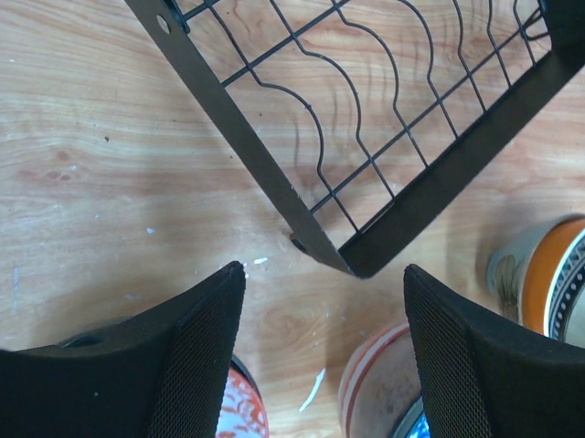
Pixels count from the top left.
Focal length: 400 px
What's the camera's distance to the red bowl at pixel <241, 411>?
18.8 centimeters

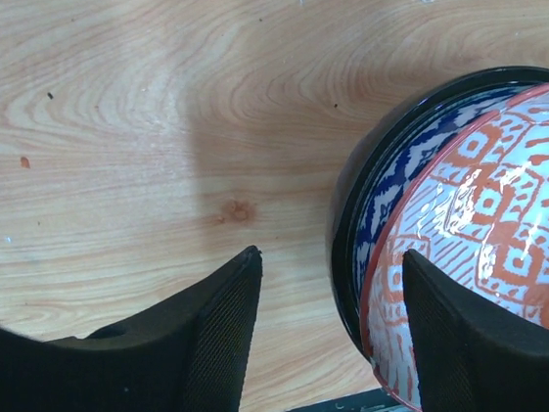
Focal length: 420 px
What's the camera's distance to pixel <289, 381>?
22.5 centimeters

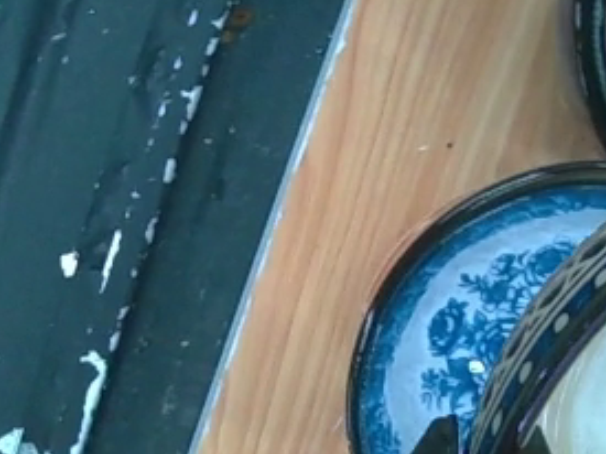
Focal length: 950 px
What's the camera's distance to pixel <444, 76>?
32.7 centimeters

